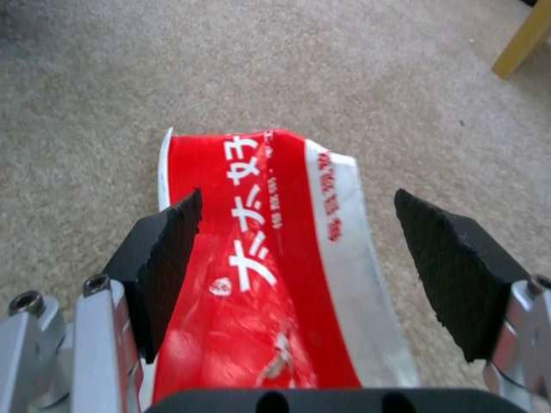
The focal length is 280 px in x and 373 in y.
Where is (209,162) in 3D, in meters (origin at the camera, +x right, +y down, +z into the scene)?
(-0.038, -0.018, 0.156)

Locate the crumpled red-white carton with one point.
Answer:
(270, 270)

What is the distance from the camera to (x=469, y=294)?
86 millimetres

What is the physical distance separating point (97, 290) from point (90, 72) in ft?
0.641

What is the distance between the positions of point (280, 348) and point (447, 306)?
65mm

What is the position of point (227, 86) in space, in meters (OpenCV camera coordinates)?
(-0.046, -0.079, 0.249)

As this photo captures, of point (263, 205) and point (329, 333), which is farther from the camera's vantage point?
point (263, 205)

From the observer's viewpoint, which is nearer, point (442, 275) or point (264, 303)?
point (442, 275)

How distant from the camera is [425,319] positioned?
0.178 m

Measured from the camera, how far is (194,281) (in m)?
0.134

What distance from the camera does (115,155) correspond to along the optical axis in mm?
181

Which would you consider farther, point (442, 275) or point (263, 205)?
point (263, 205)

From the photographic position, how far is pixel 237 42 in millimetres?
292

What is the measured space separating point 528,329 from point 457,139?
0.289 meters

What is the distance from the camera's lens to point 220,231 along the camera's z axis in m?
0.148

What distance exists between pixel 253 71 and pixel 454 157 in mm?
217

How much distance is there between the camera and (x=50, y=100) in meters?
0.189

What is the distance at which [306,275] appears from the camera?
122 mm
